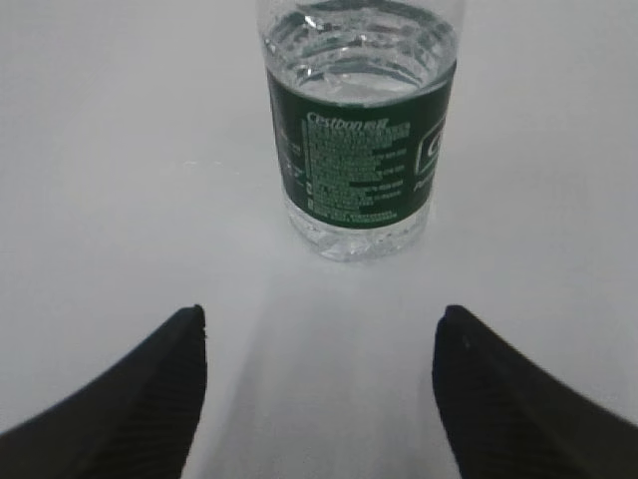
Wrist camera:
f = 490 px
### depth from camera for the bottle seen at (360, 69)
No need to be exact. Answer in a sentence.
It's about 13 cm away.

### depth from camera for the green label
No need to be exact. Answer in a sentence.
It's about 15 cm away.

### Which direction, left or right, aligns the end effector with the bottle? Answer in a sentence.
For the bottle, it's right.

